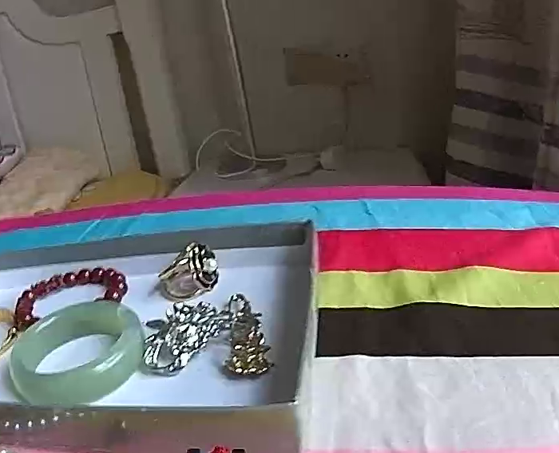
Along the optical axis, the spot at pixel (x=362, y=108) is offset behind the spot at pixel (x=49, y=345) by 33.4 in.
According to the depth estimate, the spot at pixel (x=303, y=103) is 44.2 in from the camera.
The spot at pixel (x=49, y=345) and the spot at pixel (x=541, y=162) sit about 23.6 in from each other.
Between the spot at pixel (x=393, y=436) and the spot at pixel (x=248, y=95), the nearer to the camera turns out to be the spot at pixel (x=393, y=436).
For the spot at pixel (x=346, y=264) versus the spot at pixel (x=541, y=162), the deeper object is the spot at pixel (x=541, y=162).
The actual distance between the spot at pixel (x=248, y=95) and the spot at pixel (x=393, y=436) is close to 40.4 in.
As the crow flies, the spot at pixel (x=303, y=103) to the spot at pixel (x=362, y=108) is 5.2 in.
